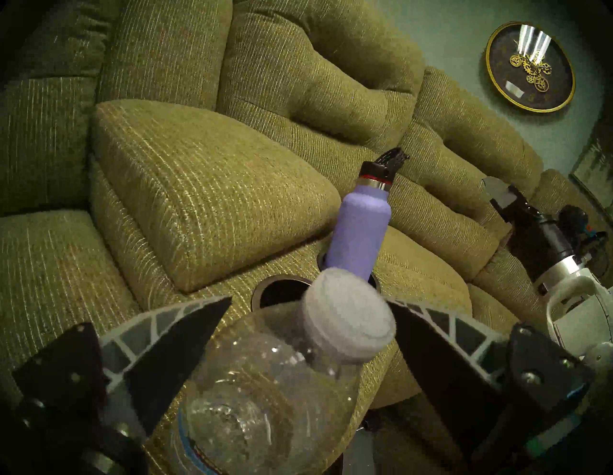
> does the spot at pixel column 457, row 320 sit closer to the lens than the spot at pixel column 206, row 206 does
Yes.
> how much further back is the spot at pixel column 244, row 98 compared to the spot at pixel column 113, row 64
Around 0.208 m deeper.
> Checking: how far is the spot at pixel column 372, row 254 from my camera right now?
I'd estimate 0.329 m.
> distance from camera to the spot at pixel column 459, row 141?
Its depth is about 0.875 m.
> From where this photo was taken, how far away is the spot at pixel column 145, row 188?
Estimated at 0.201 m.
